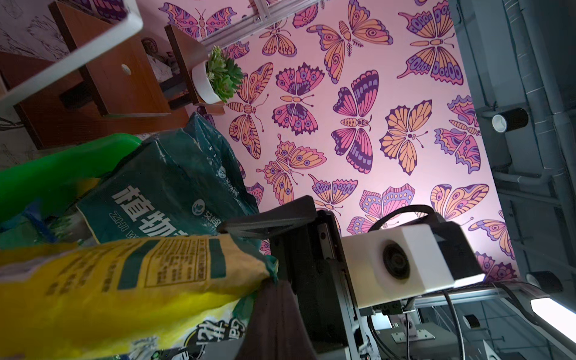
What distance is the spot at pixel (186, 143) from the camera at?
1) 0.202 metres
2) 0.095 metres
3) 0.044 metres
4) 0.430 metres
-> 1
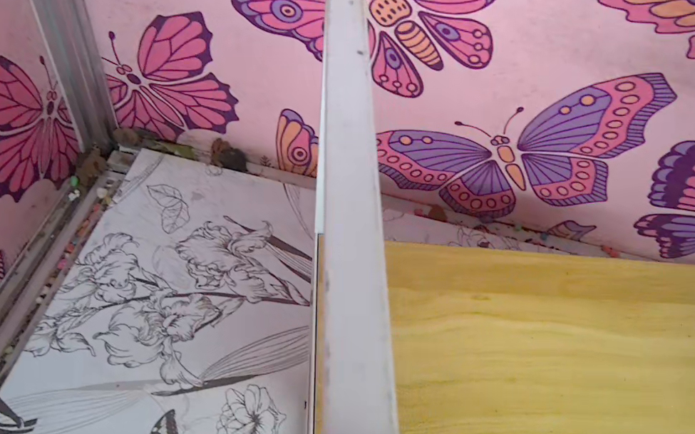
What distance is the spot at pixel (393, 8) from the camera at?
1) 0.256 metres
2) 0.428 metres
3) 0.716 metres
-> 2
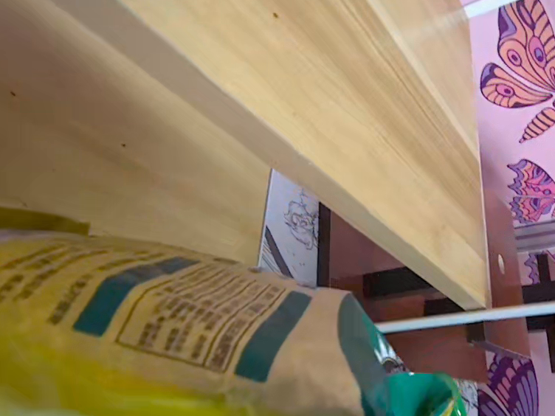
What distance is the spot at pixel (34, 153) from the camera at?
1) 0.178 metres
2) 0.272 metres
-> 2
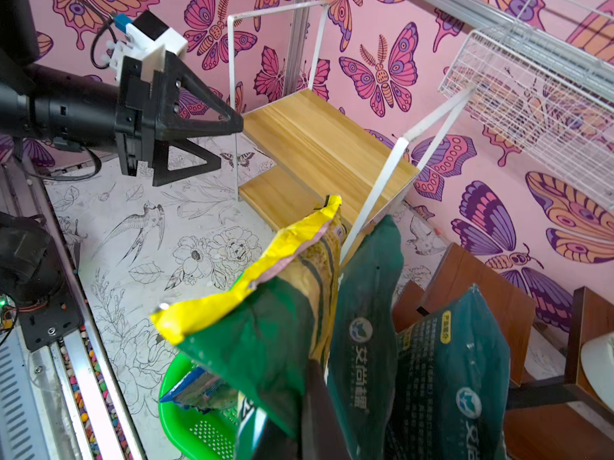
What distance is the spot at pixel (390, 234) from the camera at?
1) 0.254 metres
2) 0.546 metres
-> 1
